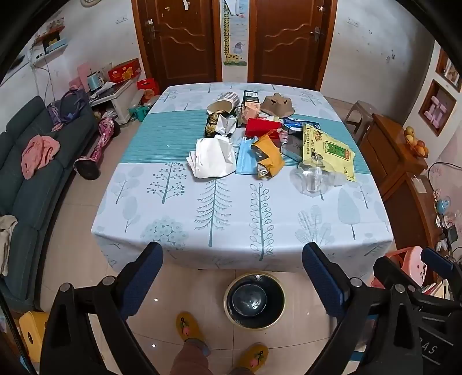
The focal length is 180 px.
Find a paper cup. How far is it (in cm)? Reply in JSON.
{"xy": [228, 100], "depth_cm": 44.6}
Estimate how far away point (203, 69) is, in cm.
175.8
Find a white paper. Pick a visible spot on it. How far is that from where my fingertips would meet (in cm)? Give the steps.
Where the fingertips would meet: pixel (229, 240), depth ≈ 13.1 cm
White paper: pixel (212, 159), depth ≈ 36.4 cm
Ahead = object depth − fingertip depth = 36.4 − 13.1 = 23.3 cm
Right of the fingertips ≈ -3.6 cm
Down from the fingertips ≈ -10.7 cm
Total distance = √(ahead² + right² + down²) = √(23.3² + (-3.6)² + (-10.7)²) = 25.9 cm
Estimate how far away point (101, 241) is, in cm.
33.9
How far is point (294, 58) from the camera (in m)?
1.574
